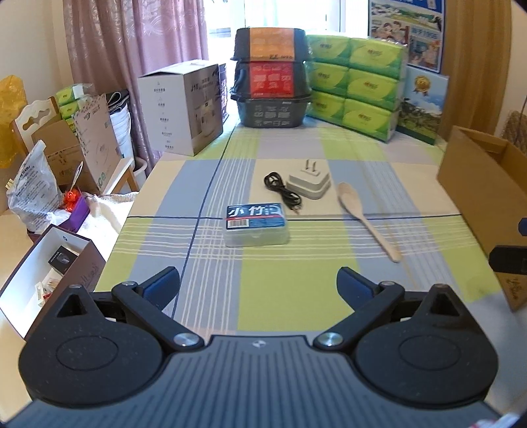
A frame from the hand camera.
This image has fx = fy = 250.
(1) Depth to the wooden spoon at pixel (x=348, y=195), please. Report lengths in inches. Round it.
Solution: 15 inches, roughly.
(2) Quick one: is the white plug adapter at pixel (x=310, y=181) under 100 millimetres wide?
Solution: Yep
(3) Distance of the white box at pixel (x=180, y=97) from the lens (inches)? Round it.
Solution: 17 inches, roughly.
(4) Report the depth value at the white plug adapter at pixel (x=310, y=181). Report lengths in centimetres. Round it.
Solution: The white plug adapter at pixel (x=310, y=181) sits about 38 centimetres away.
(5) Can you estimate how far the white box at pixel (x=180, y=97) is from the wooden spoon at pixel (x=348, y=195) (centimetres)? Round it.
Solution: About 35 centimetres.
